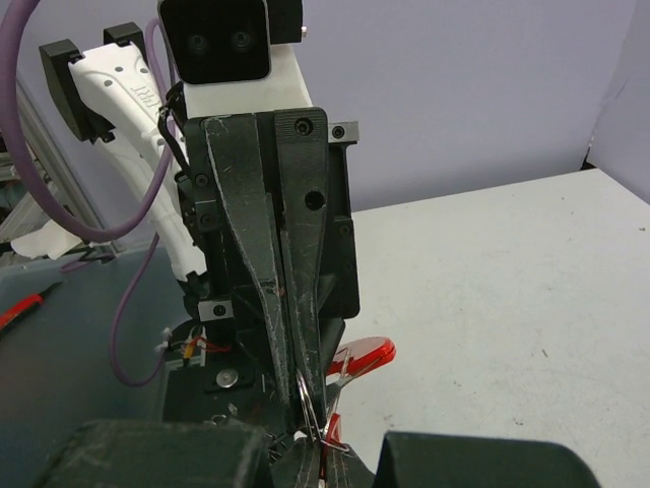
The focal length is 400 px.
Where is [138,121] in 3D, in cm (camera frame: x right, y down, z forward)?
(-17.2, -11.3, 37.1)

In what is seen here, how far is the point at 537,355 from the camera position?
510mm

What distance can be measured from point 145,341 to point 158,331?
0.022 meters

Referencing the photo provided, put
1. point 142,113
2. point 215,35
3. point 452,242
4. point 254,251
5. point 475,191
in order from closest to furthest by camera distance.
point 254,251 → point 215,35 → point 142,113 → point 452,242 → point 475,191

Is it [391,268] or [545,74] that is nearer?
[391,268]

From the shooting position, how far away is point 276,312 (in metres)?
0.128

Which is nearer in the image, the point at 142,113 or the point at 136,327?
the point at 142,113

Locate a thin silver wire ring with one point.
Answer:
(306, 399)

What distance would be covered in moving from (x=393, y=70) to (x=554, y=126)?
0.373 m

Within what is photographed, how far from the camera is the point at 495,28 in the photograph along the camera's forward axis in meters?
0.663

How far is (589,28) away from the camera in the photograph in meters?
0.688

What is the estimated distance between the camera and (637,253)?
2.034ft

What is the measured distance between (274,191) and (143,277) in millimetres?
639

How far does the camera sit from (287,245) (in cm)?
13.6

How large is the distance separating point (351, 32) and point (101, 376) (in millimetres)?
639

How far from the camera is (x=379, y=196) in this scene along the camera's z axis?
0.846 metres

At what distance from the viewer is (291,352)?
120 millimetres

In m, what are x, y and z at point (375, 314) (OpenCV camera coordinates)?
(0.077, 0.107, 0.591)
